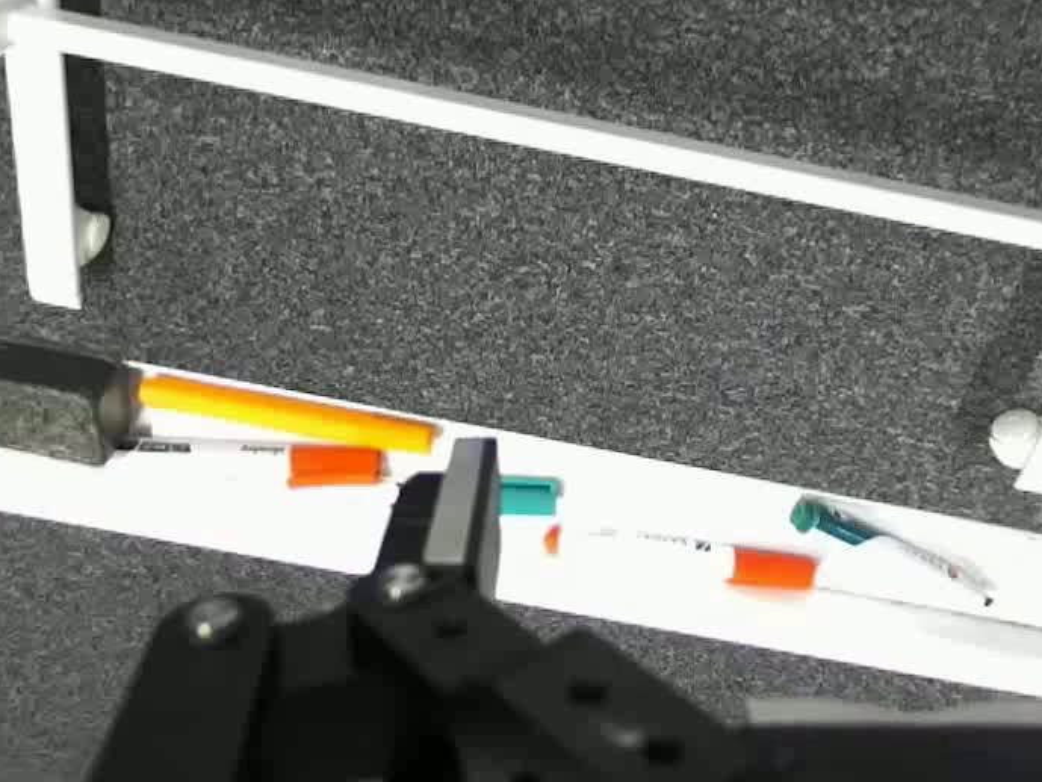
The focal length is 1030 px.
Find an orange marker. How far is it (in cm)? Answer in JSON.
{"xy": [666, 549], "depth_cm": 52.7}
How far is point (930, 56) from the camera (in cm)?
117.5
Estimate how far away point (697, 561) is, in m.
0.527
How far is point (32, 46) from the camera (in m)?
1.117
